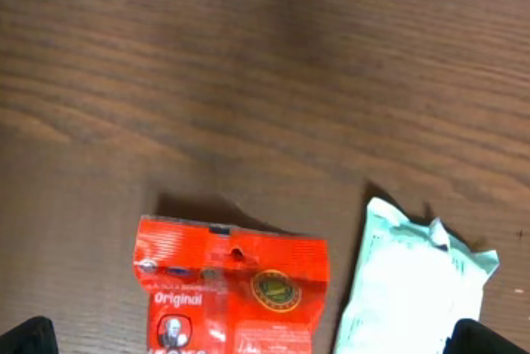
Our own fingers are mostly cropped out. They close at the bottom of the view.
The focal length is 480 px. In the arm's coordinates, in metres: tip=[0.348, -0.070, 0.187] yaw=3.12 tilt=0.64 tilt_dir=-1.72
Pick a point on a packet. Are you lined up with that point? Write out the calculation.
Packet: at (233, 280)
Where the gripper would land, going straight down: (214, 293)
Error right in the image ≈ 0.010 m
Error up in the image ≈ 0.006 m
Image right, in the arm's axes = (cos(yaw), sin(yaw)) = (cos(3.12), sin(3.12)) = (-1.000, 0.022)
Image up, in the arm's axes = (-sin(yaw), cos(yaw)) = (-0.022, -1.000)
Move = error right × image right + error up × image up = 0.010 × (-1.000, 0.022) + 0.006 × (-0.022, -1.000) = (-0.010, -0.006) m
Target = tip + move = (0.348, -0.070) + (-0.010, -0.006) = (0.338, -0.076) m
Distance to move = √((-0.010)² + (-0.006)²) = 0.012 m
Lined up (within 0.02 m)? 0.012 < 0.02, so yes
